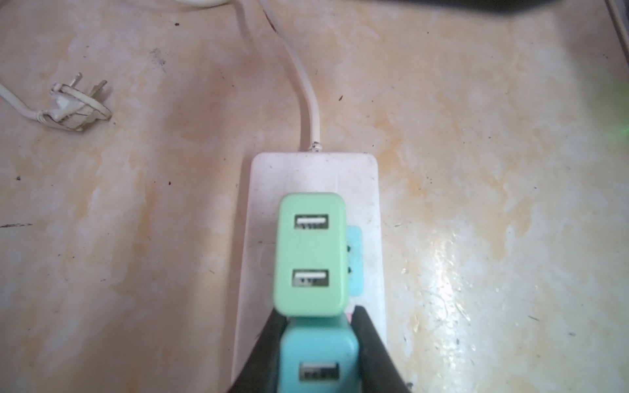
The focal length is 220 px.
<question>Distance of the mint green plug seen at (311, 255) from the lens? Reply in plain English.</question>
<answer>The estimated depth of the mint green plug seen at (311, 255) from the camera is 3.2 in.</answer>
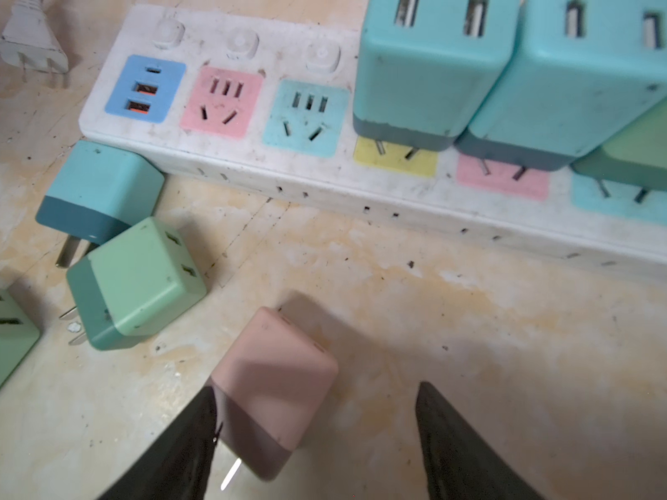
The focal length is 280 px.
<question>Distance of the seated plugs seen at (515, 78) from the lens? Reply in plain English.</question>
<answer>The estimated depth of the seated plugs seen at (515, 78) from the camera is 3.4 in.</answer>
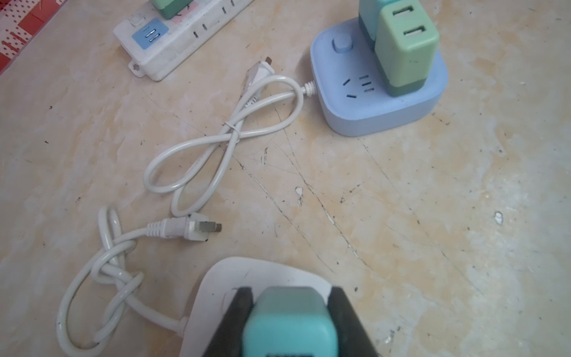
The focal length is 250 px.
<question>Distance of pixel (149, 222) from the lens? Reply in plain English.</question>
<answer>The estimated depth of pixel (149, 222) from the camera is 8.2 in.</answer>
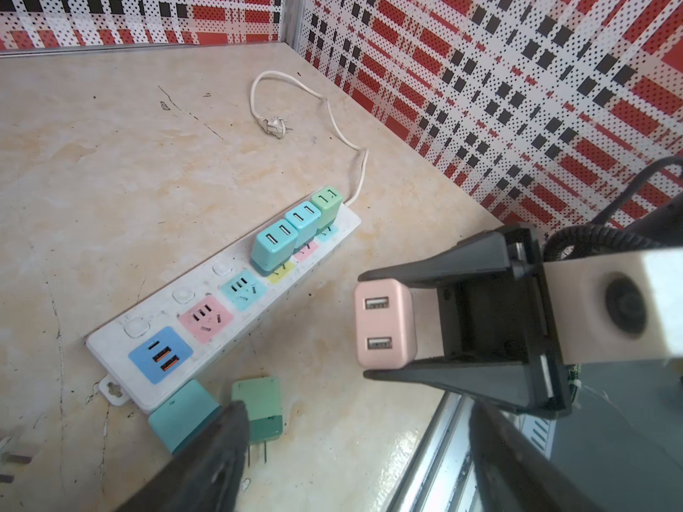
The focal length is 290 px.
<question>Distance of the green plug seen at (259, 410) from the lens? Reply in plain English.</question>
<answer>The estimated depth of the green plug seen at (259, 410) from the camera is 9.7 in.</answer>
